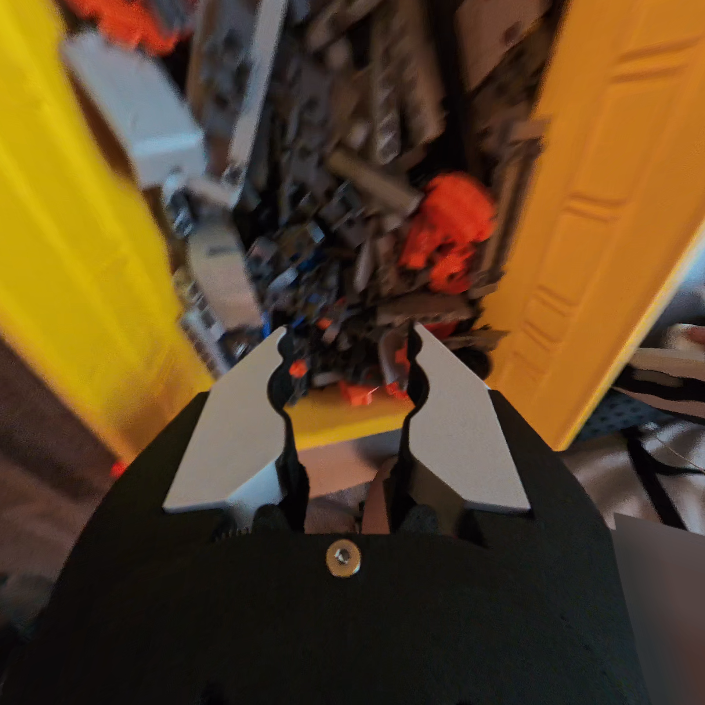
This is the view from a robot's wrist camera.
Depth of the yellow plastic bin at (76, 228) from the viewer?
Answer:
9.0 cm
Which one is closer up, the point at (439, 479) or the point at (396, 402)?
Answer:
the point at (439, 479)
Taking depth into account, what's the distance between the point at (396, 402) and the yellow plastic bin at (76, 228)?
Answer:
19.0 cm
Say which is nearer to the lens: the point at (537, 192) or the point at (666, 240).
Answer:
the point at (666, 240)
